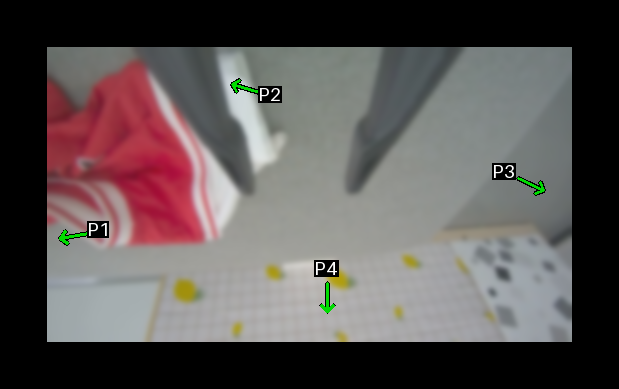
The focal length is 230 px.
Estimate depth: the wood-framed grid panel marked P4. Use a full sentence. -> The range from the camera to the wood-framed grid panel marked P4 is 83.5 cm.
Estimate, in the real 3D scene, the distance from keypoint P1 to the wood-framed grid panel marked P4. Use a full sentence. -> The direct distance between keypoint P1 and the wood-framed grid panel marked P4 works out to 77.8 cm.
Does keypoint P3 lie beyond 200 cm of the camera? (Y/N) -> N
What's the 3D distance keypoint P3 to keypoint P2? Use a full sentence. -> A straight line from keypoint P3 to keypoint P2 would be 147.1 cm long.
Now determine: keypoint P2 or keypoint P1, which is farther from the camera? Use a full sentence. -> Of keypoint P2 and keypoint P1, the one sitting further away is keypoint P1.
